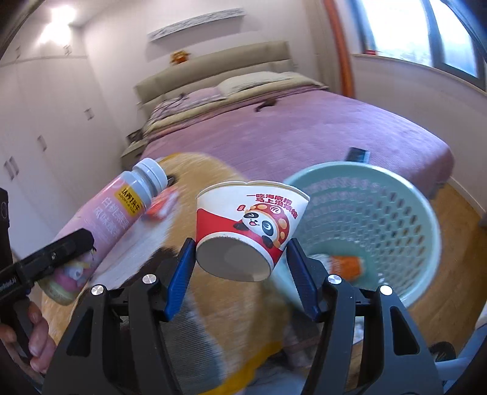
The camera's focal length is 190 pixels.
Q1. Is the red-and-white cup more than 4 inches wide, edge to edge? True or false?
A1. False

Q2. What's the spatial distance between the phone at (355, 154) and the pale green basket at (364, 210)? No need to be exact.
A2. 15 inches

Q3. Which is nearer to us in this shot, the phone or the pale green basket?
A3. The pale green basket

